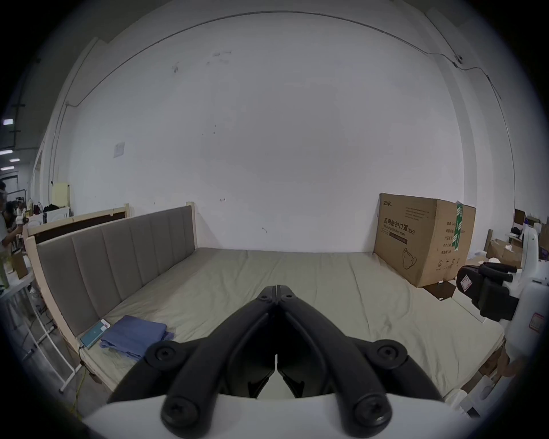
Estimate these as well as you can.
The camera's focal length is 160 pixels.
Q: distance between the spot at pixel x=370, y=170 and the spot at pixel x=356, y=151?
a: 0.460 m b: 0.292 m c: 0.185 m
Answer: c
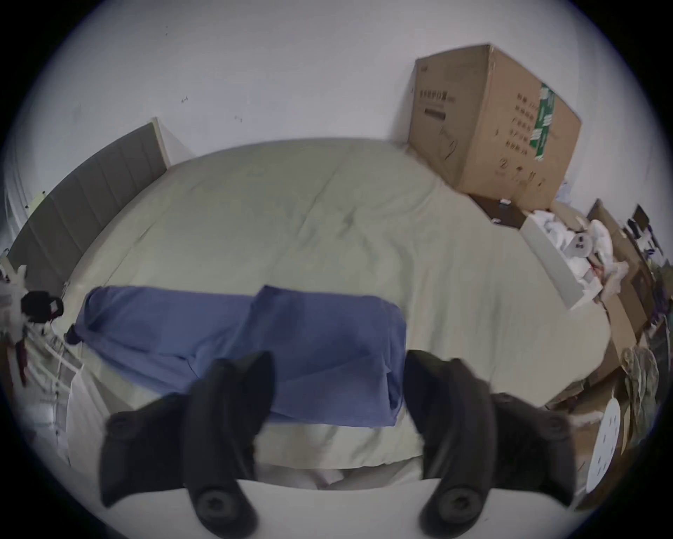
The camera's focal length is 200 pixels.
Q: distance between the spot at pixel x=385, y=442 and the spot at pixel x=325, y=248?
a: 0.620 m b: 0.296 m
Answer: b
